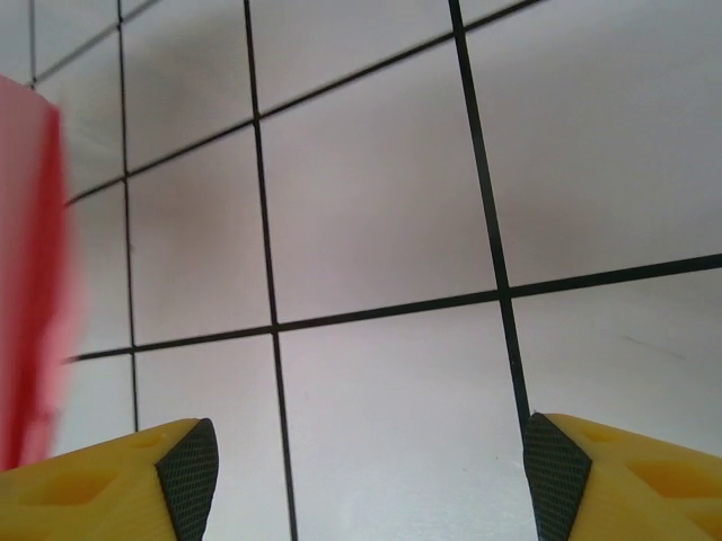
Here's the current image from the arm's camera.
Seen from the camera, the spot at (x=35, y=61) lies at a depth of 31.8 centimeters.
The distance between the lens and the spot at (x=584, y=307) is 14.0 centimeters.
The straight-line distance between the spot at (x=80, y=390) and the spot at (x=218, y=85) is 19.5 centimeters.
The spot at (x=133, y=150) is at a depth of 25.6 centimeters.
